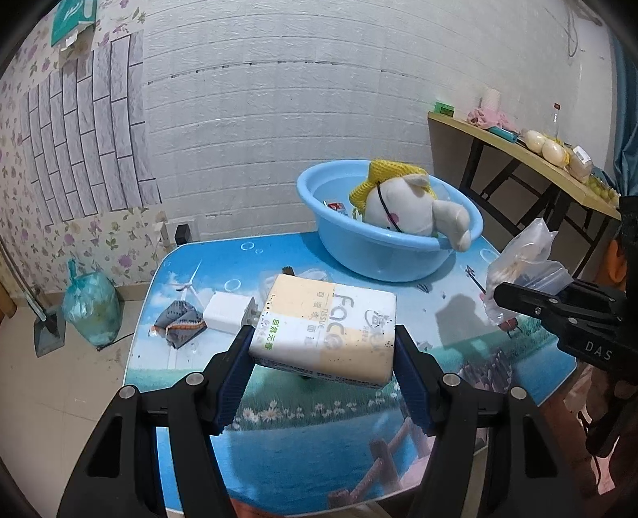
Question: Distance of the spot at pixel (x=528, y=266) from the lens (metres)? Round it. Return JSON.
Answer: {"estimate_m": 0.13}

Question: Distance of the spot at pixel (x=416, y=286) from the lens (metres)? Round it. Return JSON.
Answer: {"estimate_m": 0.30}

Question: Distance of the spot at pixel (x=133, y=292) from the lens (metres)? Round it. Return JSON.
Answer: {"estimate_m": 0.87}

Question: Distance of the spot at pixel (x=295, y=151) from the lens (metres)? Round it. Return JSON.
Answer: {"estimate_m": 0.70}

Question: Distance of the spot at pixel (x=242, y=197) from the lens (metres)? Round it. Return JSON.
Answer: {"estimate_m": 0.75}

